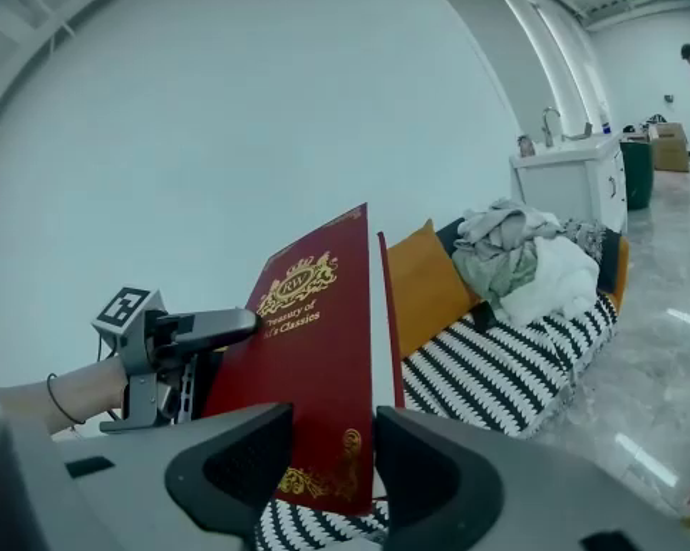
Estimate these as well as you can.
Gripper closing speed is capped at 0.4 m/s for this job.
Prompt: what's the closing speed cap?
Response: 0.4 m/s

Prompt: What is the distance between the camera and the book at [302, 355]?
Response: approximately 0.118 metres

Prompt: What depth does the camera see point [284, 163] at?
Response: approximately 0.747 metres

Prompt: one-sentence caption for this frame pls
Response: A dark red book with gold decoration is held up by grippers above a black-and-white patterned cover, with a white wall behind it.

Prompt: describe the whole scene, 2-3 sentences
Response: A red hardcover book with a gold crest reading "RW" is in front of the camera, with a second gripper carrying a black-and-white marker cube on its left side and a person's forearm behind that gripper. Behind it is a seat or bed with a black-and-white patterned cover, a mustard cushion and a pile of grey and white fabric. Further right are a white sink cabinet, a dark green bin and cardboard boxes on a shiny floor.

